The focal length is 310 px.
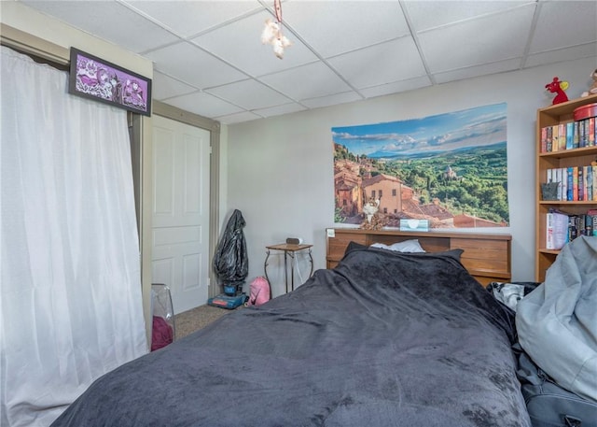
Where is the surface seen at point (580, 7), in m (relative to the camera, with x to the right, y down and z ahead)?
(1.60, -1.17, 1.74)

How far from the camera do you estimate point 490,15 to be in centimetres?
180

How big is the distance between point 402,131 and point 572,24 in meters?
1.34

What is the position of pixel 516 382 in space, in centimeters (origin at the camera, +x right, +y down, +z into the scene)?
(85, 66, 120)

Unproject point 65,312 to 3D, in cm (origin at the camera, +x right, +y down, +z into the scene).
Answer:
(-142, 60, 187)

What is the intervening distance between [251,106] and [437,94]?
1890 millimetres

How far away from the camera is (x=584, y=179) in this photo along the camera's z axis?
6.64 feet

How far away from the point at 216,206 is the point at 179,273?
0.95 meters

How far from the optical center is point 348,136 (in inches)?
129

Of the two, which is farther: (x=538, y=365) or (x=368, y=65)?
(x=368, y=65)

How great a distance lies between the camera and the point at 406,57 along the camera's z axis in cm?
228

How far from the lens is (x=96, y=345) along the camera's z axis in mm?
2020

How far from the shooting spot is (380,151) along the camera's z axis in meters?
3.12

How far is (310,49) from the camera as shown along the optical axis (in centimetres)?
216

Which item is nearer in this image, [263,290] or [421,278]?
[421,278]

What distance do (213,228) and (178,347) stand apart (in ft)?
8.87

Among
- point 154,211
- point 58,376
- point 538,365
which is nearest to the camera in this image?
point 538,365

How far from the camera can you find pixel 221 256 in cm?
382

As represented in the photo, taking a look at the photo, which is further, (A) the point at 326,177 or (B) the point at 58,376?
(A) the point at 326,177

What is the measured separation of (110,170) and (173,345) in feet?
4.65

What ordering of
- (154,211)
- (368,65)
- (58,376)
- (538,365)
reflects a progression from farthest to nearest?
(154,211) → (368,65) → (58,376) → (538,365)

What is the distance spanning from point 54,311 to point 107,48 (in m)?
1.77

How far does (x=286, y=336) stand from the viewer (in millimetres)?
1491
